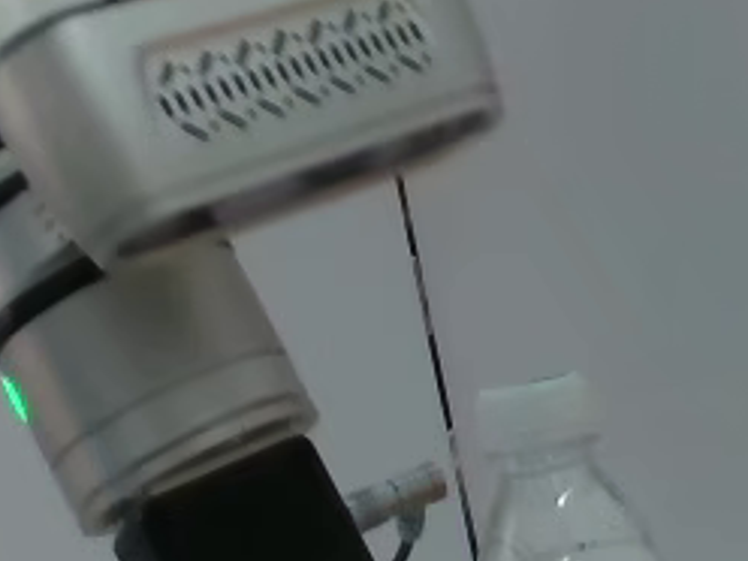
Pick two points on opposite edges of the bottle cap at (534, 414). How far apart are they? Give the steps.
Actual size ≈ 3.5 cm
Endpoints: (476, 425), (598, 404)
Apparent size = √((598 − 476)² + (425 − 404)²) = 124 px
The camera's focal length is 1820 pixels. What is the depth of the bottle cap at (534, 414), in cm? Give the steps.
Distance = focal length × actual size / apparent size = 1820 × 3.5 / 124 = 51.4 cm
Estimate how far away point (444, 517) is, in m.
1.012
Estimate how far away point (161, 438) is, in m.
0.361
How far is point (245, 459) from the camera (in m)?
0.370
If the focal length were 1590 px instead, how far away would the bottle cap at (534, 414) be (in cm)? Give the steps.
Distance = focal length × actual size / apparent size = 1590 × 3.5 / 124 = 44.9 cm
